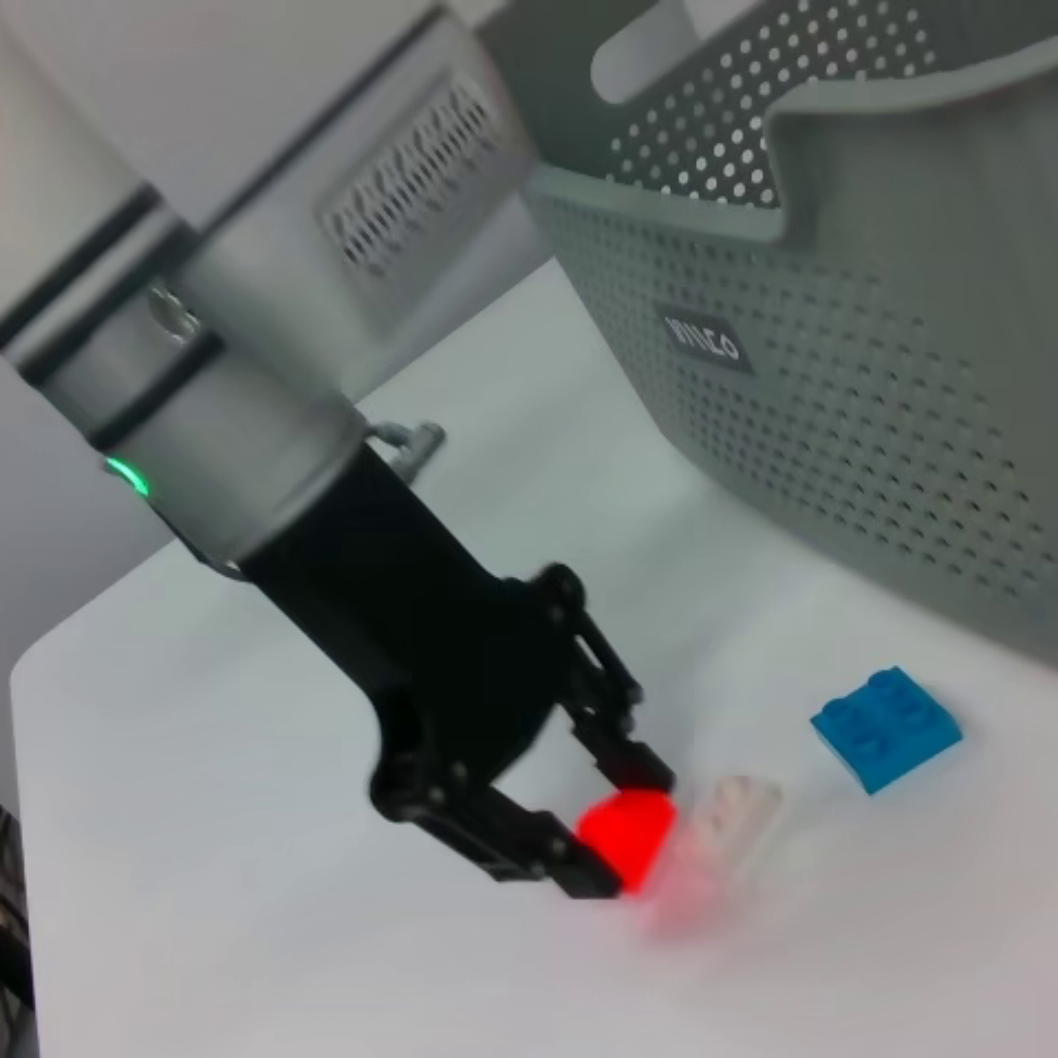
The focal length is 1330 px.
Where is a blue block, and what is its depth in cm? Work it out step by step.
Position in the image: (889, 726)
Opposite edges: (837, 756), (931, 698)
Apparent size = sqrt((931 - 837)^2 + (756 - 698)^2) = 110 px
Actual size: about 3.1 cm
Depth = focal length * actual size / apparent size = 1330 * 3.1 / 110 = 37.5 cm
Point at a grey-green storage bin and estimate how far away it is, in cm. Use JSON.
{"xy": [869, 340], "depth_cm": 32.4}
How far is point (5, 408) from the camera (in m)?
0.798
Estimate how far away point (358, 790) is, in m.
0.523
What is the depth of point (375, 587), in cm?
33.6
